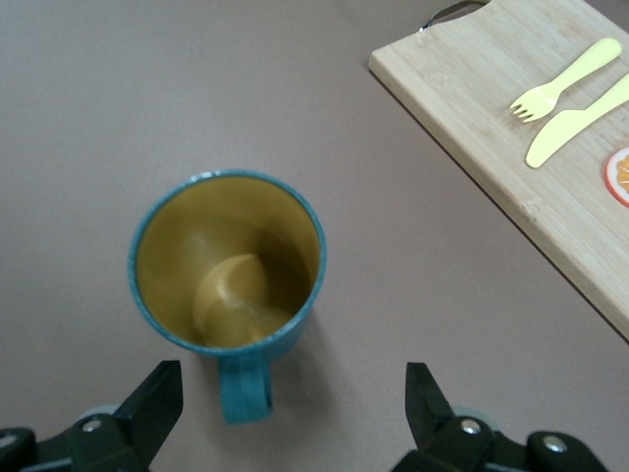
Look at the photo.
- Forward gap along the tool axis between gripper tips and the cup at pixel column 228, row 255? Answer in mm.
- 81 mm
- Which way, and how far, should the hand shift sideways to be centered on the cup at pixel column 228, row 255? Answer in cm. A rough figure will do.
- 5 cm to the left
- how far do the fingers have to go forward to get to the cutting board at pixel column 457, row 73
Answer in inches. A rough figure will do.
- 7 in
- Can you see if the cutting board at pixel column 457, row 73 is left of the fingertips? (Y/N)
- N
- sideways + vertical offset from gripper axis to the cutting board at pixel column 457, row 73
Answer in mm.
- 133 mm to the right, then 193 mm up
